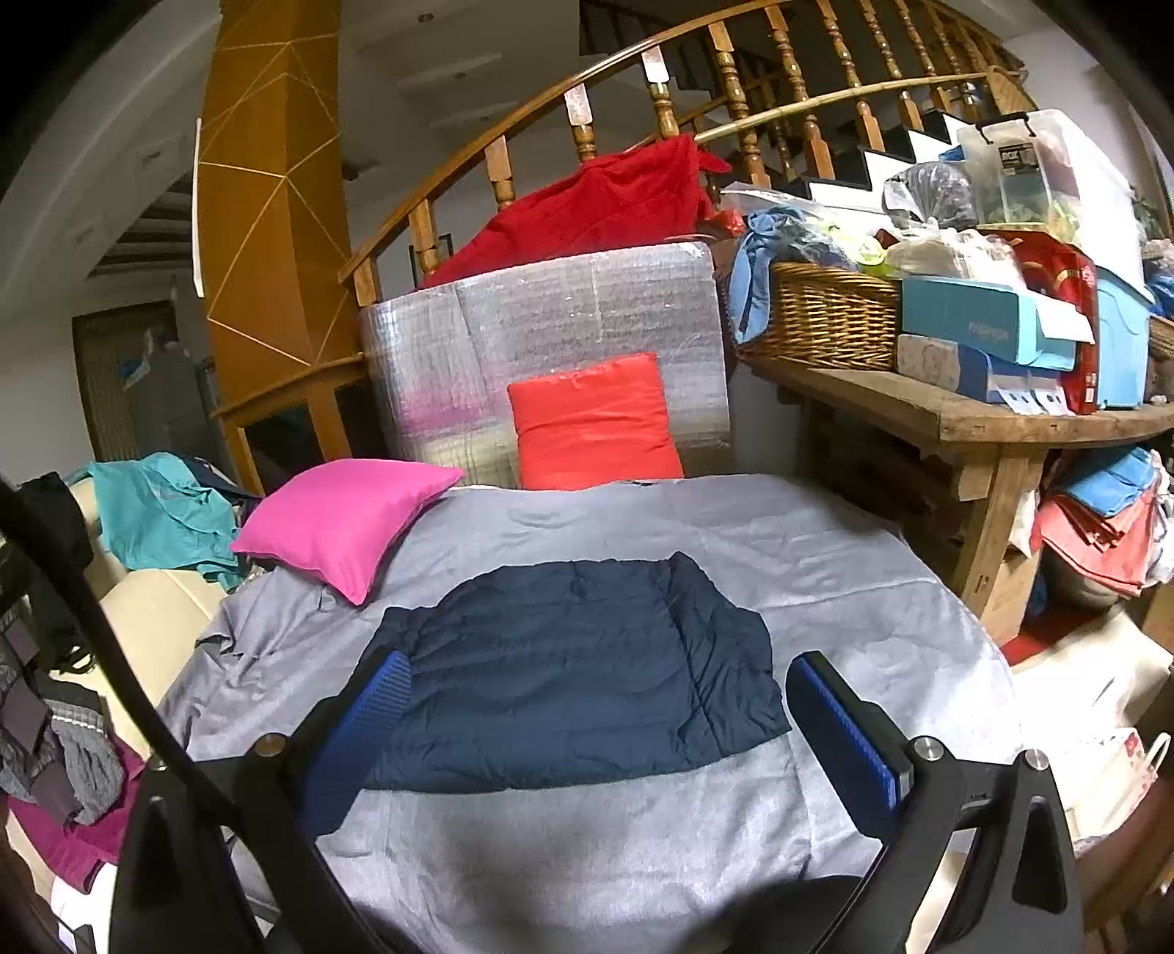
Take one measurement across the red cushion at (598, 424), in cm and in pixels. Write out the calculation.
True size ≈ 37.8 cm
Edges: (518, 437), (667, 414)
Size in the image = √((667 - 518)² + (437 - 414)²) = 151 px
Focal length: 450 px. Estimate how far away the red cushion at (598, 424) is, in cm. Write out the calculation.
Distance = focal length · true size / size in the image = 450 · 37.8 / 151 = 112.6 cm
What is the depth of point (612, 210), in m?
0.986
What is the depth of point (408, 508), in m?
0.804
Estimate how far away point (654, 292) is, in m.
1.059
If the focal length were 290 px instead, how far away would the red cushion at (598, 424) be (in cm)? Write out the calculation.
Distance = focal length · true size / size in the image = 290 · 37.8 / 151 = 72.6 cm
